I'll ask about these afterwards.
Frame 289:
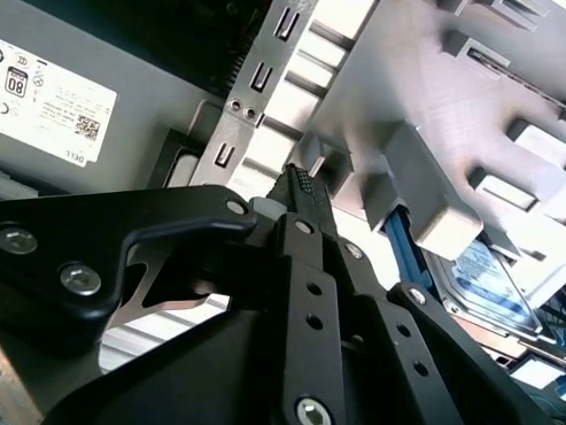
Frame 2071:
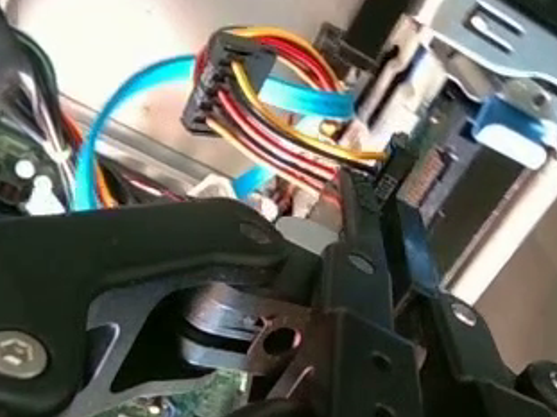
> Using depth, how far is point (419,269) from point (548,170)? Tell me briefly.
It comes to 6 cm.
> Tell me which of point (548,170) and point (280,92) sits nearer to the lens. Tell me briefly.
It's point (548,170).
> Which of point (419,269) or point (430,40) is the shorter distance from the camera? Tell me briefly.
Point (419,269) is closest.
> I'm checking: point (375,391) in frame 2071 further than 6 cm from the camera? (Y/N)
Y
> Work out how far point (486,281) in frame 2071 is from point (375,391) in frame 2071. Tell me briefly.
~11 cm
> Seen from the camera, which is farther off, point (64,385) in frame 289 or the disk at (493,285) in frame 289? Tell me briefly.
The disk at (493,285) in frame 289 is the farther one.
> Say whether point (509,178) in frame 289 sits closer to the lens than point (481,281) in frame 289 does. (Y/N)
N
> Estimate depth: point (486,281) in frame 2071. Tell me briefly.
It's roughly 18 cm from the lens.
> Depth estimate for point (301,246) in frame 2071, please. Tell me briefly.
Around 13 cm.
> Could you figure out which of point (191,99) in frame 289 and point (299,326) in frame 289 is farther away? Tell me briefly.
Point (191,99) in frame 289 lies farther out.
